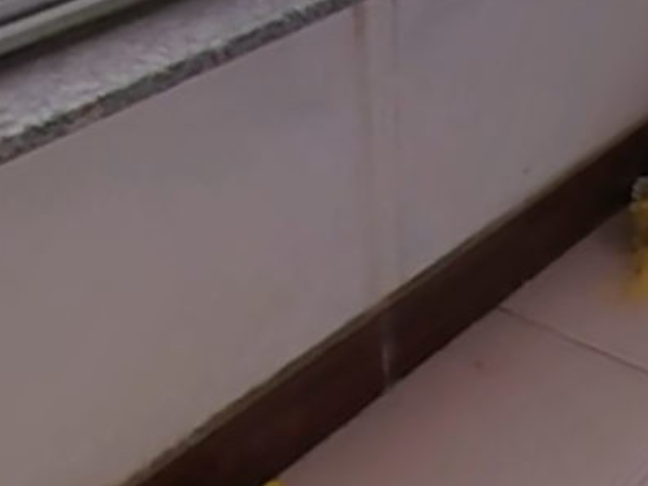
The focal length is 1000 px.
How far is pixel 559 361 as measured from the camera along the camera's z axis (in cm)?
122.9

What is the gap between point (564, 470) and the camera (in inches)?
46.28

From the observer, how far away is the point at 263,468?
115.0cm

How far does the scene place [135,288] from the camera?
105.9cm

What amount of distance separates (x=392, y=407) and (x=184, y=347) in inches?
10.33

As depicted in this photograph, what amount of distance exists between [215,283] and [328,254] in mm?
133

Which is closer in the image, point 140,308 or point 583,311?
point 140,308

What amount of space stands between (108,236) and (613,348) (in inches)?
24.72

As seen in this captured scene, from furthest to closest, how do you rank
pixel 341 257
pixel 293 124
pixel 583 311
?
pixel 583 311
pixel 341 257
pixel 293 124

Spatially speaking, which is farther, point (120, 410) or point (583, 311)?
point (583, 311)

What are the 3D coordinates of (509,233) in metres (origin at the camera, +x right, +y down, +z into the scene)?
(0.222, -0.011, 1.214)

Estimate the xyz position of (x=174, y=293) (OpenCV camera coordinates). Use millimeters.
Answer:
(-161, 54, 1076)

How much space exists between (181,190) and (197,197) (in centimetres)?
1.9

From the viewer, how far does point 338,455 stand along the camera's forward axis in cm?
114.6

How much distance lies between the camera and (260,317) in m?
1.11

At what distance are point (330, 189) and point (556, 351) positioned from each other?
0.37 metres

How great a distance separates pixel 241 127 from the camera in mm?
985

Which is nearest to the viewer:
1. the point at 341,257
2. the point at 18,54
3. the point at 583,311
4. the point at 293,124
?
the point at 18,54

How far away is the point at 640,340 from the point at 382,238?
0.36 meters

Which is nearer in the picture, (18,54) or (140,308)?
(18,54)

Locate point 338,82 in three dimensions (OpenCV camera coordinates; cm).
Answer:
(1.5, -16.9, 105.8)

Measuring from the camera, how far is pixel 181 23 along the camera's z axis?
71.8 cm

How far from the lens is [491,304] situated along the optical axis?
1286 mm
